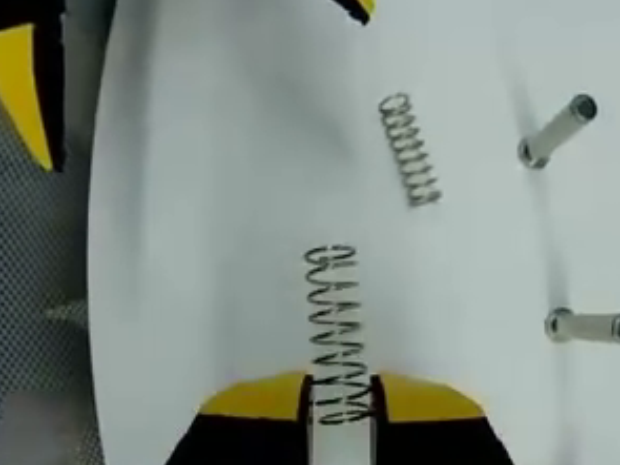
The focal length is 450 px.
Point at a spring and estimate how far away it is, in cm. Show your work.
Pixel: (396, 110)
Edges: (390, 95), (426, 203)
Apparent span = √((426 − 390)² + (203 − 95)²) = 114 px
Physical span ≈ 5.6 cm
Depth = focal length × physical span / apparent span = 450 × 5.6 / 114 = 22.1 cm
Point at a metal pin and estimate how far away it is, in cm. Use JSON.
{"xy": [534, 148], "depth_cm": 19.5}
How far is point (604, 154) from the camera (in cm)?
20.5
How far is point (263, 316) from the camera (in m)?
0.191
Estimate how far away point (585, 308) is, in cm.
18.4
